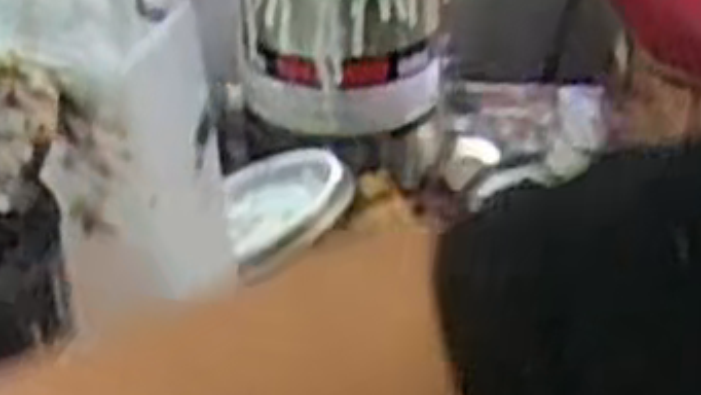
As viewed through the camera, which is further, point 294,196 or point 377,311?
point 294,196

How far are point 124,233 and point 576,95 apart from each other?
15.56 inches

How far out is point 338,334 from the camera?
35.1cm

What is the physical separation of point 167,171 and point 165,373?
276 mm

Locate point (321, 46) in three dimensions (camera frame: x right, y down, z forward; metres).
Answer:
(-0.015, -0.078, 0.808)

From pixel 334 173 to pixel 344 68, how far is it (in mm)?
56

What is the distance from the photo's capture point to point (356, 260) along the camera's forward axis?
1.187 ft

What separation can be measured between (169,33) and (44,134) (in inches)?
2.44

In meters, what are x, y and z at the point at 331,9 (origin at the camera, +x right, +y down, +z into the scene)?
(-0.009, -0.093, 0.776)

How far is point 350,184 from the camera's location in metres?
0.752

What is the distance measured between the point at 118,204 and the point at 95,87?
0.167 ft

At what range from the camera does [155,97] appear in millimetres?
591

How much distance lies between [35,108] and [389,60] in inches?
10.24

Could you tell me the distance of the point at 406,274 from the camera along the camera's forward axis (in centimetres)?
36.2

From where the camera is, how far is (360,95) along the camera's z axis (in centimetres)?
79.4

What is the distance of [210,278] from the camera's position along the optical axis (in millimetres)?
630

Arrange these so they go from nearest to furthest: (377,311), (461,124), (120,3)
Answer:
(377,311)
(120,3)
(461,124)

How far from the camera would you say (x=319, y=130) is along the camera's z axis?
0.811 metres

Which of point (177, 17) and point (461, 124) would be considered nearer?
point (177, 17)

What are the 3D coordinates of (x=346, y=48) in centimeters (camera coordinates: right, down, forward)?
(-0.2, -7.8, 81.4)

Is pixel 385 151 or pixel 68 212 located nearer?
pixel 68 212

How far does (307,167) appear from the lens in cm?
77.8

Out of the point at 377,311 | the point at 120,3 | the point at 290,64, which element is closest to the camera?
the point at 377,311
